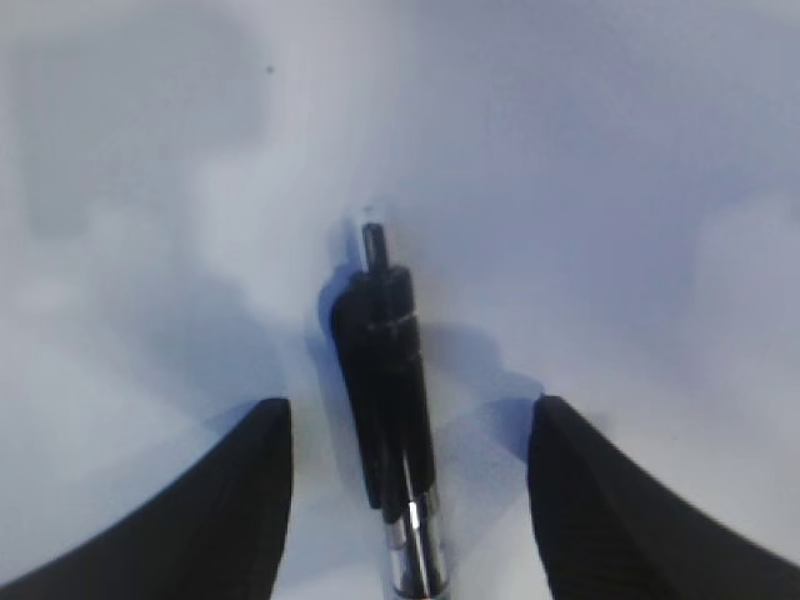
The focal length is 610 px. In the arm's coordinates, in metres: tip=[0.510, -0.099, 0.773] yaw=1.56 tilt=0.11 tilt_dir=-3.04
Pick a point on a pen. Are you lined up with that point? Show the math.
Pen: pixel (389, 400)
Going straight down, the gripper lands at: (412, 440)
Gap right in the picture ≈ -0.004 m
Gap up in the picture ≈ 0.011 m
Picture right, in the arm's axes = (cos(yaw), sin(yaw)) = (cos(1.56), sin(1.56)) = (0.011, 1.000)
Picture up, in the arm's axes = (-sin(yaw), cos(yaw)) = (-1.000, 0.011)
Move = gap right · picture right + gap up · picture up = -0.004 · (0.011, 1.000) + 0.011 · (-1.000, 0.011) = (-0.011, -0.004) m
Target = tip + move = (0.510, -0.099) + (-0.011, -0.004) = (0.499, -0.103) m
Distance to move = √((-0.011)² + (-0.004)²) = 0.012 m
Lined up (within 0.02 m)? 0.012 < 0.02, so yes
